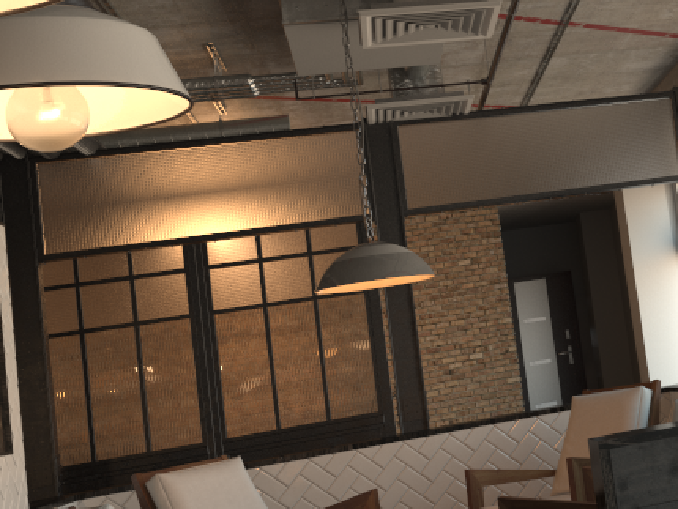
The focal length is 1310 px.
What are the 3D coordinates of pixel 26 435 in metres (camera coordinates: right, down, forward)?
(-1.59, 0.98, 8.53)

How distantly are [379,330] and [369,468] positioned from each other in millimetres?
1957

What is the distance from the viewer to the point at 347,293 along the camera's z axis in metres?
9.59

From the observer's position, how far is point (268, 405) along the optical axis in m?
9.55

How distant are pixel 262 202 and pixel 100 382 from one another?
5.83 ft

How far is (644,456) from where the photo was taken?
4253mm

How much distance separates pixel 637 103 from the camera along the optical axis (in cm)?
859

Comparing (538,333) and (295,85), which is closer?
(295,85)

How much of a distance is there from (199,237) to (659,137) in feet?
9.25

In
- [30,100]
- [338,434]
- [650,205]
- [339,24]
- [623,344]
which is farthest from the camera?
[623,344]

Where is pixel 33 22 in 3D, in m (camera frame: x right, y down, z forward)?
(-0.37, -0.30, 1.92)

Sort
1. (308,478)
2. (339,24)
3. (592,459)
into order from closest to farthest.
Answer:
(592,459) < (339,24) < (308,478)

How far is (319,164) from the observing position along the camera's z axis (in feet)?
28.3

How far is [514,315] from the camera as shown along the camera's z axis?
620 inches

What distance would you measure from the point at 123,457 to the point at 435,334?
4324mm

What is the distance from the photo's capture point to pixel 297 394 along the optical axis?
9554 millimetres

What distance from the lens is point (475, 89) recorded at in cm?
975

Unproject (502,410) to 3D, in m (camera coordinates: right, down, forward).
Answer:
(1.52, 1.53, 13.17)

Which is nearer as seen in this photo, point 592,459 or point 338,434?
point 592,459

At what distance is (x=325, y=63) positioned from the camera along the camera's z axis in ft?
24.7

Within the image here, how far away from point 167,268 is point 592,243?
6.41 m

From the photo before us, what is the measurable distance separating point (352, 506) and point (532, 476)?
0.89 meters
